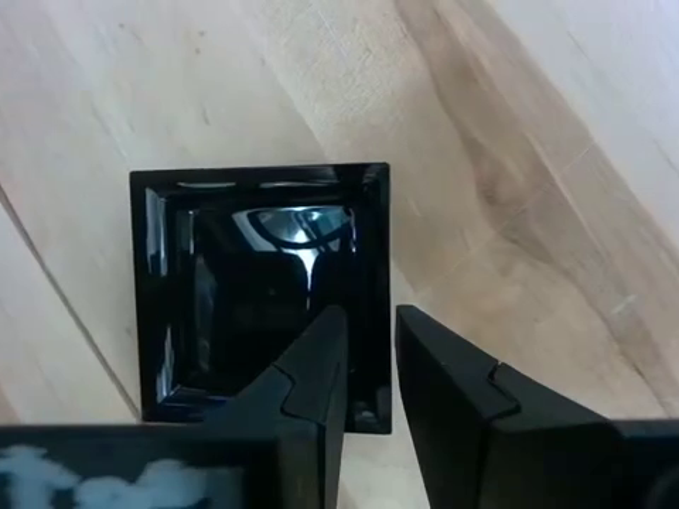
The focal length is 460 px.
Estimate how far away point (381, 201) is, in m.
0.108
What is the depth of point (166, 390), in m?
0.118
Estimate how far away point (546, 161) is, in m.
0.112
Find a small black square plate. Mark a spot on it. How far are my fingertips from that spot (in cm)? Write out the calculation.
Where the fingertips would meet: at (382, 330), depth ~ 10.9 cm
Small black square plate: at (262, 239), depth ~ 11.6 cm
Ahead = object depth - fingertip depth = 11.6 - 10.9 = 0.7 cm
Right of the fingertips ~ -2.9 cm
Down from the fingertips ~ -2.2 cm
Total distance = sqrt(ahead**2 + right**2 + down**2) = sqrt(0.7**2 + (-2.9)**2 + (-2.2)**2) = 3.7 cm
